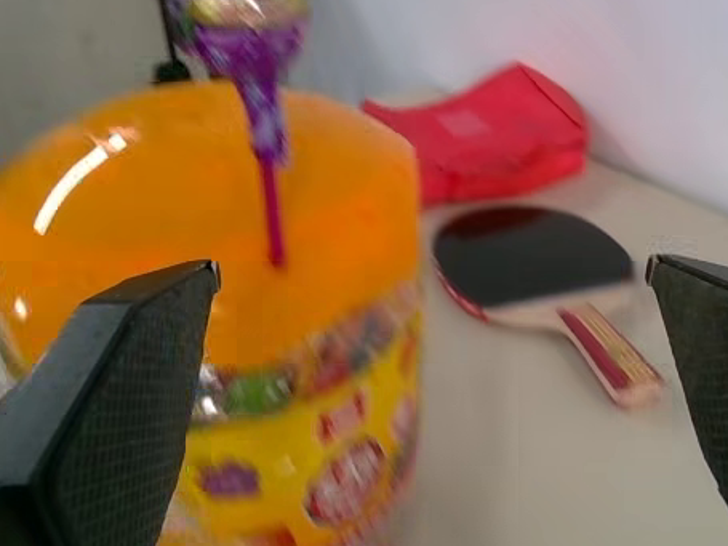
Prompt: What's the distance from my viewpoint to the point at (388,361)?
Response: 194 millimetres

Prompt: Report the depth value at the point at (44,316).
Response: 161 millimetres

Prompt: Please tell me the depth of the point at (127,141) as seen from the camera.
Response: 188 millimetres

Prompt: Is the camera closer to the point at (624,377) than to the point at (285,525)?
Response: no

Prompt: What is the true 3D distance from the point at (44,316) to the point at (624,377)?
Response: 297 millimetres

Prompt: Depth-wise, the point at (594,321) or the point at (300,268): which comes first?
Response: the point at (300,268)

